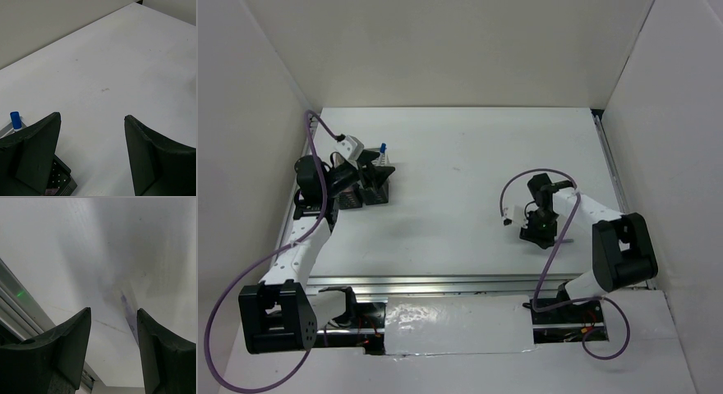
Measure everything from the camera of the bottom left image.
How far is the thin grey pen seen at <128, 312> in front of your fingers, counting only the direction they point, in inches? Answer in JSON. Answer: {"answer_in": 0.6}
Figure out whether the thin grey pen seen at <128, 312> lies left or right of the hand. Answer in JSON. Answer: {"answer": "right"}
